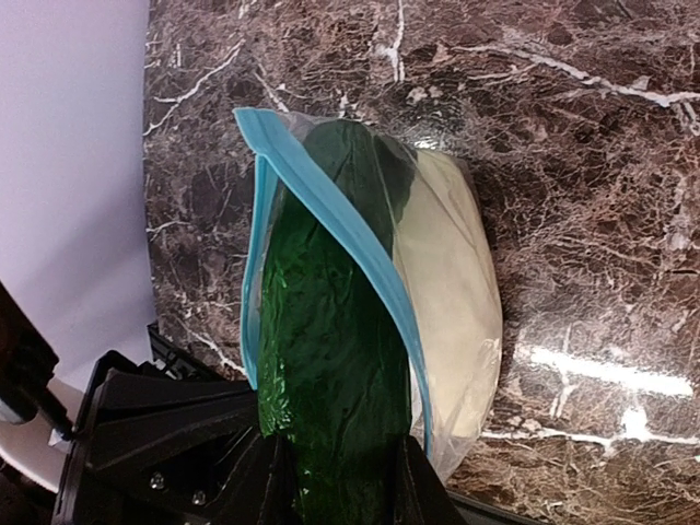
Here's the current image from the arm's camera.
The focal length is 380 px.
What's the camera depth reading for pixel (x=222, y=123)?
It's roughly 15.6 inches from the lens.
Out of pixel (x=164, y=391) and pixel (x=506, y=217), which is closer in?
Pixel (x=164, y=391), I think.
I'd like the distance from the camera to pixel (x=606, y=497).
Pixel (x=606, y=497) sits about 7.8 inches away.
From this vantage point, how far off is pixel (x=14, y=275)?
Looks like 17.2 inches.
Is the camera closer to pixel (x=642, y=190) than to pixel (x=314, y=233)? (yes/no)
no
